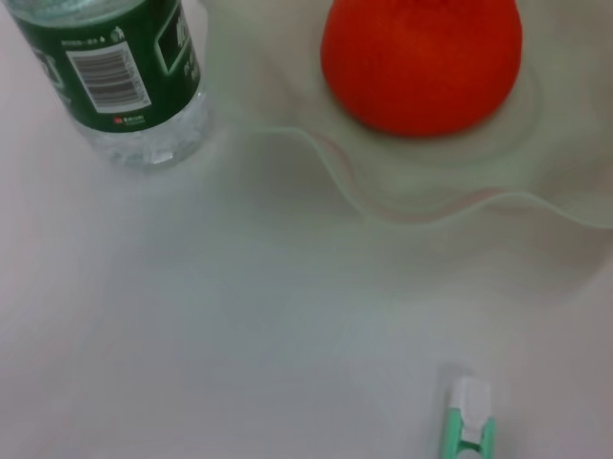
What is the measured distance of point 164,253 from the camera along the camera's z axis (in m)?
0.242

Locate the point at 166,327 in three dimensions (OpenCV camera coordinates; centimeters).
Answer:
(-5.7, 3.7, 22.5)

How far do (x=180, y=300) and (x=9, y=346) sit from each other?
0.217 feet

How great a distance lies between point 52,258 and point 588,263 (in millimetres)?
218

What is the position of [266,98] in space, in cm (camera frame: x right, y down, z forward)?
(-2.0, -5.6, 24.6)

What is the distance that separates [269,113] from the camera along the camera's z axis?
0.240 meters

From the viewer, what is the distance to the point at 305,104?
270 mm

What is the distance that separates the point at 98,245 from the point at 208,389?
0.080 metres

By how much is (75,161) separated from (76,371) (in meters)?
0.100

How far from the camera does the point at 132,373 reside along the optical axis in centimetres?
21.6

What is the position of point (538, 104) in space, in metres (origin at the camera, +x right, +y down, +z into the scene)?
(0.105, -0.059, 0.271)

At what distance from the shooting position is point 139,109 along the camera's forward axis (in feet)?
0.748

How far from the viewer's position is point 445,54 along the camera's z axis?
23.0 centimetres

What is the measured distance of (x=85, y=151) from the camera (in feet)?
0.887

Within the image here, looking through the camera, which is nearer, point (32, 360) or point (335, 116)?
point (32, 360)

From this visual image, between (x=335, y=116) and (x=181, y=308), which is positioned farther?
(x=335, y=116)

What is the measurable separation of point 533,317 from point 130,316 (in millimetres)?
155

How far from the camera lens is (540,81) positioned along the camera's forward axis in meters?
0.278

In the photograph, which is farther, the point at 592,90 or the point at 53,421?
the point at 592,90

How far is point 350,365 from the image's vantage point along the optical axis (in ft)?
0.705
